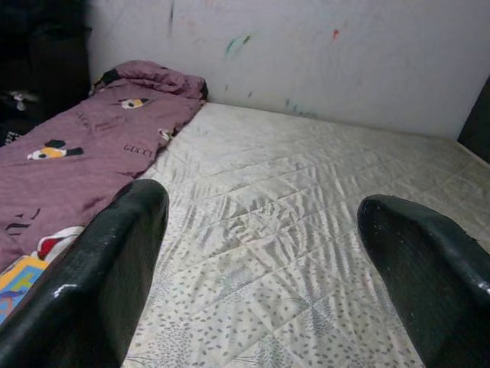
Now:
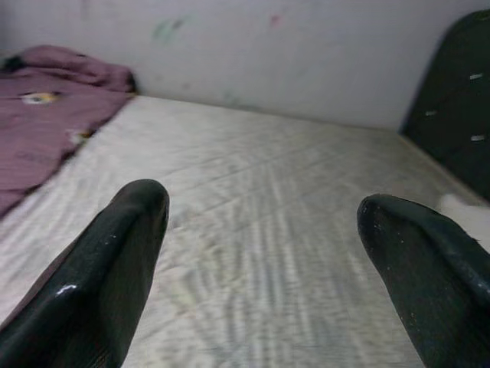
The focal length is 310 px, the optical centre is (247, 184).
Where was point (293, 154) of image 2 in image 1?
[352, 156]
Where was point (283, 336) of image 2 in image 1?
[353, 297]
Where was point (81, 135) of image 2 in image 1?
[169, 134]
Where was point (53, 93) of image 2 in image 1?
[143, 99]
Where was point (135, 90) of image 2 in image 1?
[207, 98]
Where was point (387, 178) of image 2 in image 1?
[445, 181]
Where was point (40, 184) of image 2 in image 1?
[145, 170]
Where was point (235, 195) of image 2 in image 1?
[303, 187]
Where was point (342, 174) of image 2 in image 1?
[400, 175]
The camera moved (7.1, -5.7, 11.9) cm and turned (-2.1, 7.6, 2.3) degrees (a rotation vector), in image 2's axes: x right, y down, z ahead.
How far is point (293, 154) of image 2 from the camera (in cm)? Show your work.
Same point in image 1: (352, 156)
Lens distortion: small
Corrected for the turn = (352, 156) rotated by (2.1, -7.6, -2.3) degrees = (307, 142)
Disparity in x = 307 - 293 = 14 px
Pixels from centre = 307 - 247 = 60 px
Depth = (focal length * move right - pixels from centre * move ahead) / disparity = (310 * 7.1 - 60 * 11.9) / 14 = (2201 - 714) / 14 = 1487 / 14 = 106.2 cm
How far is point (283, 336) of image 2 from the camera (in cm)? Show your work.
Same point in image 1: (353, 297)
Lens distortion: small
Corrected for the turn = (353, 297) rotated by (2.1, -7.6, -2.3) degrees = (312, 277)
Disparity in y = 277 - 336 = -59 px
Pixels from centre = 277 - 184 = 93 px
Depth = (focal length * move down - pixels from centre * move ahead) / disparity = (310 * (-5.7) - 93 * 11.9) / (-59) = (-1767 - 1106.7) / (-59) = -2873.7 / (-59) = 48.7 cm
